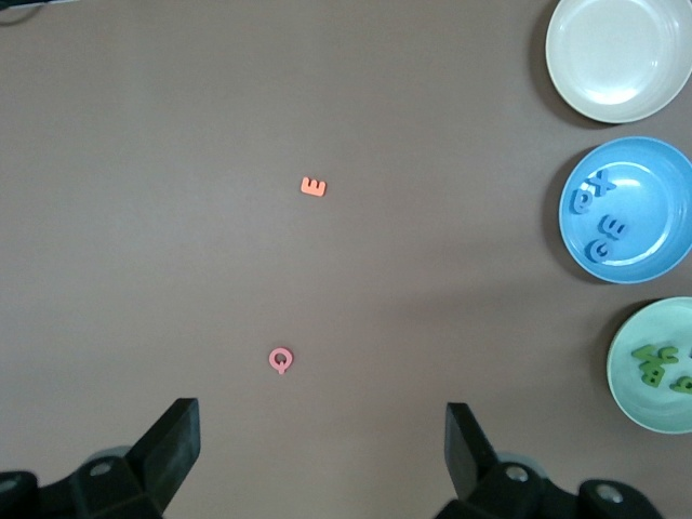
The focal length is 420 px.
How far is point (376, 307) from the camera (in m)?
0.602
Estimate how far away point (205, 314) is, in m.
0.604
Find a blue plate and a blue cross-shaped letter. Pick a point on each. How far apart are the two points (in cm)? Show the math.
Blue plate: at (625, 202), depth ~ 58.2 cm
Blue cross-shaped letter: at (599, 181), depth ~ 57.6 cm
Difference across the image ~ 5.0 cm
Depth difference = 58.2 - 57.6 = 0.6 cm
Distance = sqrt(difference across the image**2 + depth difference**2) = sqrt(5.0**2 + 0.6**2) = 5.0 cm
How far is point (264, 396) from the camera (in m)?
0.616
